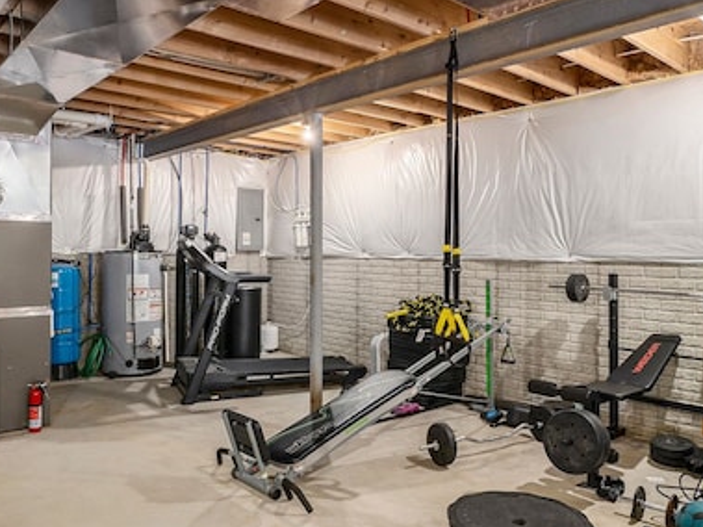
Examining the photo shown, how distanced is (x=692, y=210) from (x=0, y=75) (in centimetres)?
430

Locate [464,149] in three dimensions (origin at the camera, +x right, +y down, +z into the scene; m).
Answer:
(1.00, -1.01, 5.29)

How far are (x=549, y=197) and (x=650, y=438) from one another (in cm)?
187

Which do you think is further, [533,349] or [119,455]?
[533,349]

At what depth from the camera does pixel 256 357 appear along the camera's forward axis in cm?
654

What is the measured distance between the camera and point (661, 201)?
4.07 meters

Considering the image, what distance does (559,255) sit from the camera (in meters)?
4.66

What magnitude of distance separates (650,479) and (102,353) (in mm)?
5162

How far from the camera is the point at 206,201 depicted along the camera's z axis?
23.5 ft

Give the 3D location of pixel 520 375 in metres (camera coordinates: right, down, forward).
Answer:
(1.41, 0.93, 5.03)

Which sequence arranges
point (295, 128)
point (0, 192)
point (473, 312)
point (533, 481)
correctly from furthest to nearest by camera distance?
point (295, 128) → point (473, 312) → point (0, 192) → point (533, 481)

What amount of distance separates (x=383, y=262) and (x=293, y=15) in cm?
337

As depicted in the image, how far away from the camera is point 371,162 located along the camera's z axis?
20.3 ft

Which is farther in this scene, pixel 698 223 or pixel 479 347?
pixel 479 347

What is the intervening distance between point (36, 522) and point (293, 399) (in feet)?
8.60

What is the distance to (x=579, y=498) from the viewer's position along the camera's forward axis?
3.20m

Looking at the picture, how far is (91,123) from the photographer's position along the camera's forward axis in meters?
5.31

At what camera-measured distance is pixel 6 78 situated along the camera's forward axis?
3.42 m

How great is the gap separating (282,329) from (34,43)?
201 inches

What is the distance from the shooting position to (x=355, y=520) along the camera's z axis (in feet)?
9.61

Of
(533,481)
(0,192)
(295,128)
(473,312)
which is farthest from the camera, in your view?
(295,128)

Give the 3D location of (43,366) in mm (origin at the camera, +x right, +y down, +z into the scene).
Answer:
(-2231, 742, 4458)

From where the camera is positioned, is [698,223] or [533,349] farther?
[533,349]
